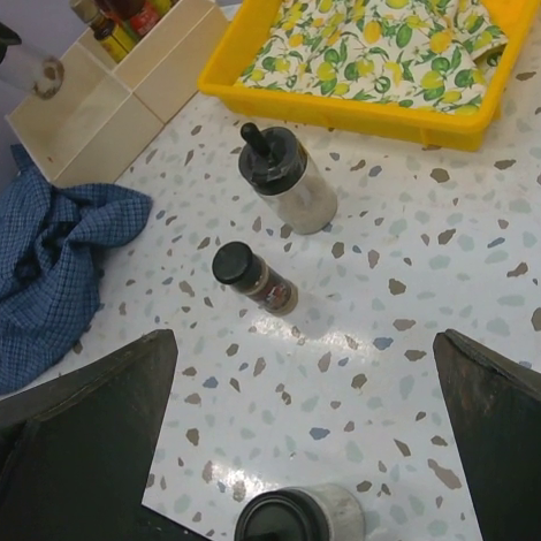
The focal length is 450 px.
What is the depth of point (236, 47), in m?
0.600
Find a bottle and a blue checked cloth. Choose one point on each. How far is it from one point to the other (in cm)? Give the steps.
Bottle: pixel (276, 164), depth: about 41.0 cm
Blue checked cloth: pixel (17, 302), depth: about 57.0 cm
Offset in the image plane: about 36.5 cm
Depth offset = 57.0 - 41.0 = 16.0 cm
Distance = sqrt(offset in the image plane^2 + depth offset^2) = sqrt(36.5^2 + 16.0^2) = 39.9 cm
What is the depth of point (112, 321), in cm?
57.5
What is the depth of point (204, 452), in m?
0.460
